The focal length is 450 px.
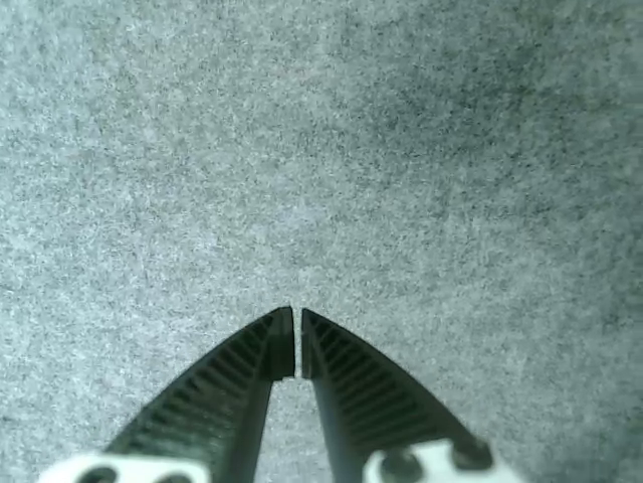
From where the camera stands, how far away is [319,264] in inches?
8.61

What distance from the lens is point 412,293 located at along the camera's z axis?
218 millimetres

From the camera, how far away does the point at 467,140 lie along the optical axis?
0.198 m

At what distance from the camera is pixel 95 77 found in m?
0.204

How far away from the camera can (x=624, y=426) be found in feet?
0.742

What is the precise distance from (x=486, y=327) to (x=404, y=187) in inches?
3.11

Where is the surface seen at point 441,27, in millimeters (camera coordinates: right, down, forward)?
(50, -88, 187)

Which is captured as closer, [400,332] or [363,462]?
[363,462]

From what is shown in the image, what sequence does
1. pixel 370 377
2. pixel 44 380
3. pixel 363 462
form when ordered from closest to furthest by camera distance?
1. pixel 363 462
2. pixel 370 377
3. pixel 44 380

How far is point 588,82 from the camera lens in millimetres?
188

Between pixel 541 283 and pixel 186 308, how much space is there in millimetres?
172

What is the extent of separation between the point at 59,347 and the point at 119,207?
0.285ft

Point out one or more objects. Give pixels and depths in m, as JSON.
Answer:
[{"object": "table", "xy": [451, 151], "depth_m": 0.200}]

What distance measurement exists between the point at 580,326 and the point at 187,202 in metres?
0.195

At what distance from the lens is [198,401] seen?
0.294 feet

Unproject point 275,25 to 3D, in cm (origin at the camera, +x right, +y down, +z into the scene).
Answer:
(-1.9, -9.1, 19.2)

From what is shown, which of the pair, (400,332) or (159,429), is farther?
(400,332)

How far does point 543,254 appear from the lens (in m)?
0.208
